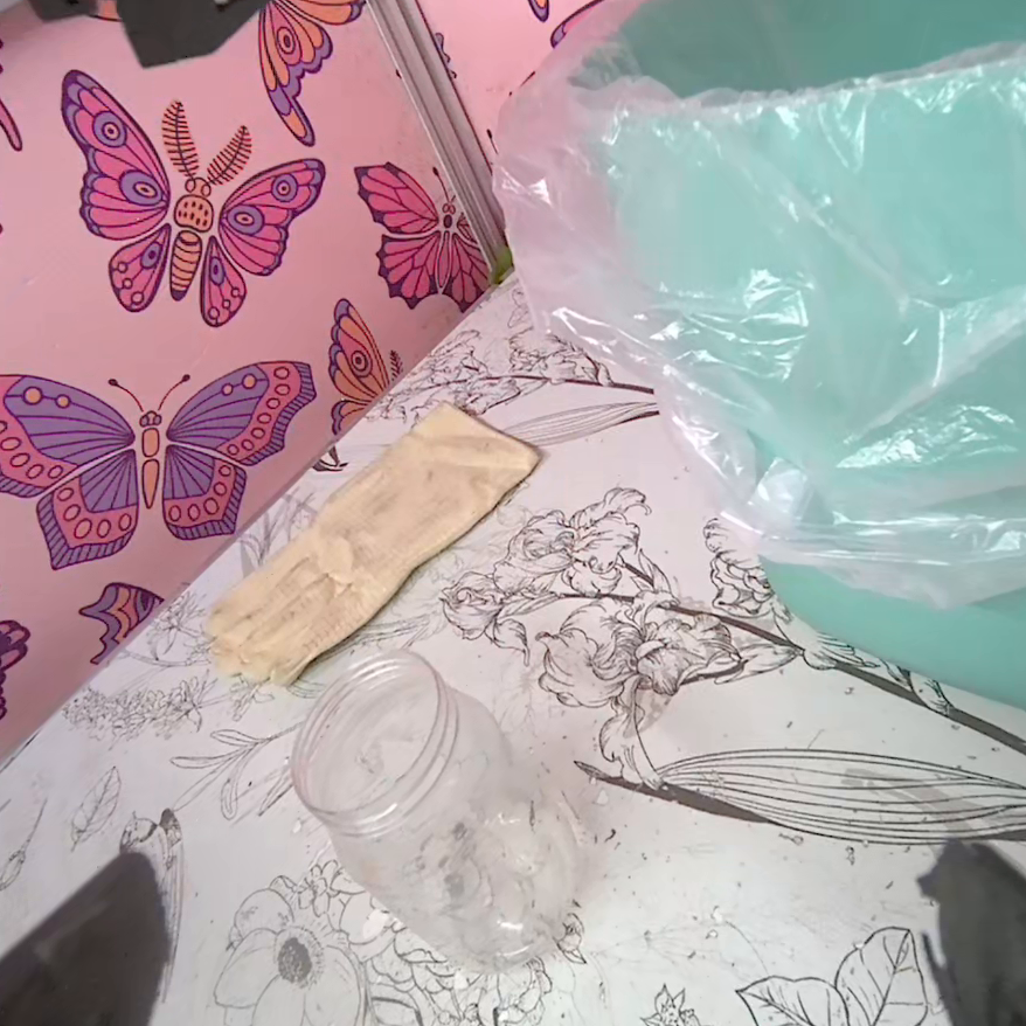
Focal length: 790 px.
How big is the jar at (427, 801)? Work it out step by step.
Actual size ≈ 14.3 cm
Edges: (322, 696), (560, 934)
Size in the image = √((560 − 322)² + (934 − 696)²) = 337 px
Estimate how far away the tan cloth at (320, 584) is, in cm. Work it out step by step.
Actual size ≈ 24.5 cm
Edges: (224, 671), (493, 430)
Size in the image = √((493 − 224)² + (671 − 430)²) = 361 px
Depth = focal length × actual size / size in the image = 790 × 24.5 / 361 = 53.6 cm
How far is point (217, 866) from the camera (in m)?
0.430
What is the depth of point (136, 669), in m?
0.586
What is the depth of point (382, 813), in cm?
26.4
